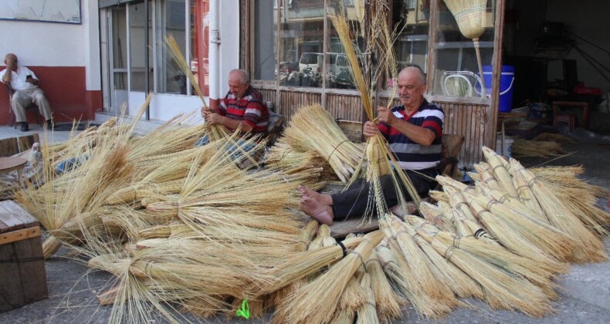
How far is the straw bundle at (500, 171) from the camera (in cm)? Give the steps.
Edge pixels: (487, 147), (514, 196)
Physical size ≈ 33.4 cm
Size in pixels = √((514 − 487)² + (196 − 147)²) = 56 px
Focal length ≈ 520 px
Depth = focal length × physical size ÷ size in pixels = 520 × 33.4 ÷ 56 = 310.1 cm
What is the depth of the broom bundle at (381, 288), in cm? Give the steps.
Edge pixels: (372, 252), (390, 321)
Physical size ≈ 31.6 cm
Size in pixels = √((390 − 372)² + (321 − 252)²) = 71 px
Depth = focal length × physical size ÷ size in pixels = 520 × 31.6 ÷ 71 = 231.4 cm
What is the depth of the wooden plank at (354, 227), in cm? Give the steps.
Edge pixels: (330, 231), (378, 223)
Physical size ≈ 30.3 cm
Size in pixels = √((378 − 330)² + (231 − 223)²) = 49 px
Depth = focal length × physical size ÷ size in pixels = 520 × 30.3 ÷ 49 = 321.6 cm
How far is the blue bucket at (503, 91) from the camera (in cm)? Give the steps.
Edge pixels: (503, 65), (503, 112)
Physical size ≈ 37.3 cm
Size in pixels = 112 − 65 = 47 px
Depth = focal length × physical size ÷ size in pixels = 520 × 37.3 ÷ 47 = 412.7 cm
